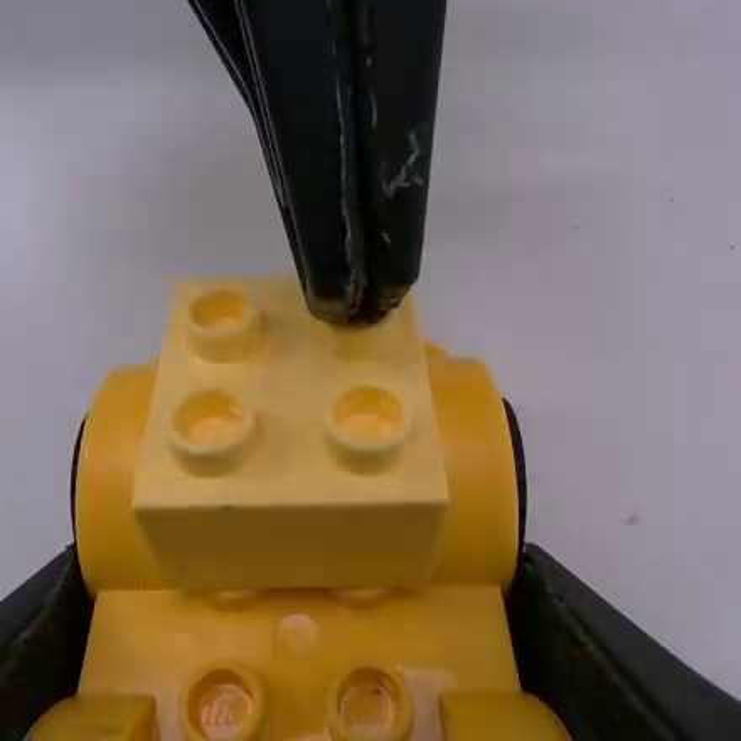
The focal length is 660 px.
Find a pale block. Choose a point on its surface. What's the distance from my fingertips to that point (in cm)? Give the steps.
Where the fingertips would meet: at (303, 586), depth: about 9.5 cm
Pale block: at (292, 522), depth: about 6.8 cm
Ahead = object depth - fingertip depth = 6.8 - 9.5 = -2.7 cm
Right of the fingertips: about -0.1 cm
Down from the fingertips: about -1.6 cm
Total distance = sqrt(ahead^2 + right^2 + down^2) = sqrt((-2.7)^2 + (-0.1)^2 + (-1.6)^2) = 3.1 cm
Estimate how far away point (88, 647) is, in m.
0.081
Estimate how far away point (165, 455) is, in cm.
7.0
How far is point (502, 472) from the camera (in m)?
0.083
